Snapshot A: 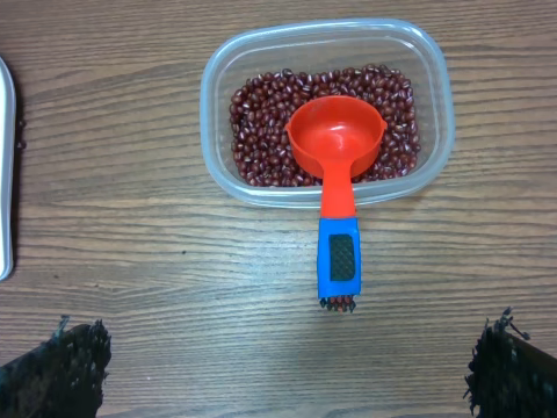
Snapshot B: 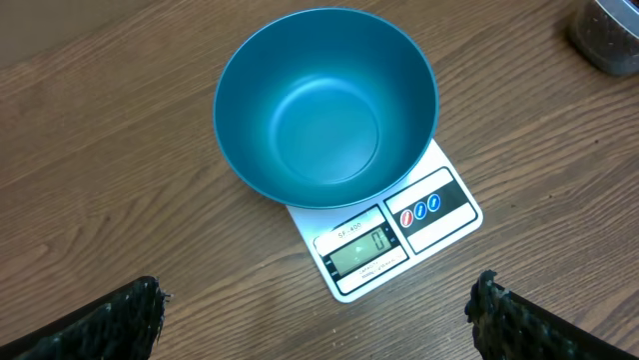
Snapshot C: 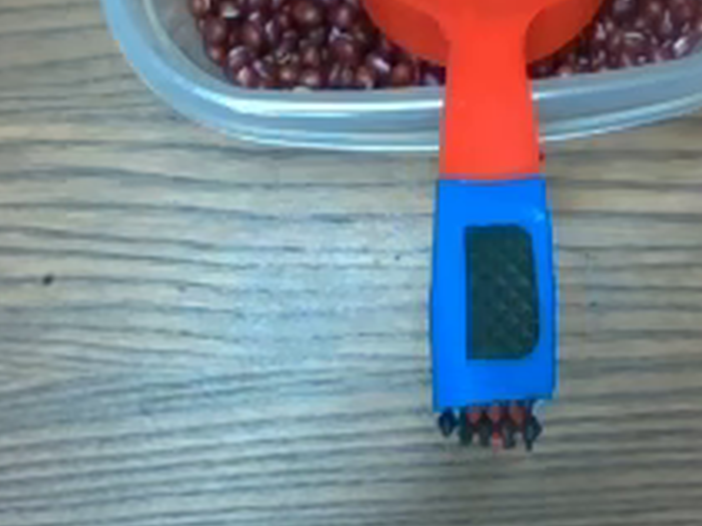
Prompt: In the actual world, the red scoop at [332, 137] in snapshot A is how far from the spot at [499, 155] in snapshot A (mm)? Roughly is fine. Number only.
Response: 136

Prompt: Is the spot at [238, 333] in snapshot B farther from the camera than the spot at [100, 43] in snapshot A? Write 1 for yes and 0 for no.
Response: 0

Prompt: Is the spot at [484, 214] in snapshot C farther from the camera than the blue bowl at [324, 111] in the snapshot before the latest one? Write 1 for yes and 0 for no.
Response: 0

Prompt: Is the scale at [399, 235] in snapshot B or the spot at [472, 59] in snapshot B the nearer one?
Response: scale at [399, 235] in snapshot B

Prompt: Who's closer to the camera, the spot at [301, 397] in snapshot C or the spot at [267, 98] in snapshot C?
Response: spot at [267, 98] in snapshot C

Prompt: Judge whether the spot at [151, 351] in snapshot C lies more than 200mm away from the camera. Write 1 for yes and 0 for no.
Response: 1

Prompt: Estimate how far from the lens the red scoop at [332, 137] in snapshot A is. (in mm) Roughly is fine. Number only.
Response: 283

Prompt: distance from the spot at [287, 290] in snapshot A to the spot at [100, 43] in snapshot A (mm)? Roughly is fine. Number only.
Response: 275

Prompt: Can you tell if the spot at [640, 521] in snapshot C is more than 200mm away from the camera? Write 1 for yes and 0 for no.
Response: 1

